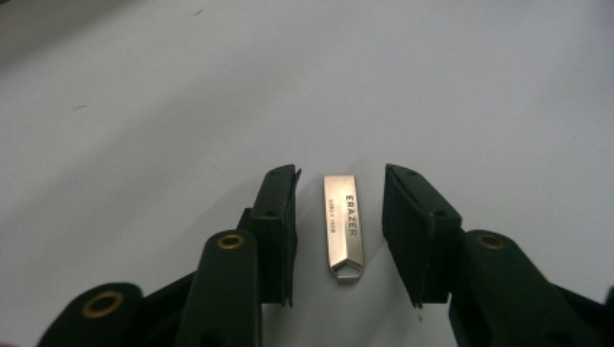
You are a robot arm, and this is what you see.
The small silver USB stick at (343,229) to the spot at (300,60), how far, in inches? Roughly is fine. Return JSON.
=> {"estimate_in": 3}
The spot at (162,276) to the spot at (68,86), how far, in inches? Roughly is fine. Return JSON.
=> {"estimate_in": 4}
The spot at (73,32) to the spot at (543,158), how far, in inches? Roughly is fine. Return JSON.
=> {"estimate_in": 9}
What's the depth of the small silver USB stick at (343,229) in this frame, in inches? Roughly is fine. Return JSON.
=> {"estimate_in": 4}
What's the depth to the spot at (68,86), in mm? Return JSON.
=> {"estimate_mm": 139}
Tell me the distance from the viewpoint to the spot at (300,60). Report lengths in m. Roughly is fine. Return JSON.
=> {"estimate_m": 0.15}
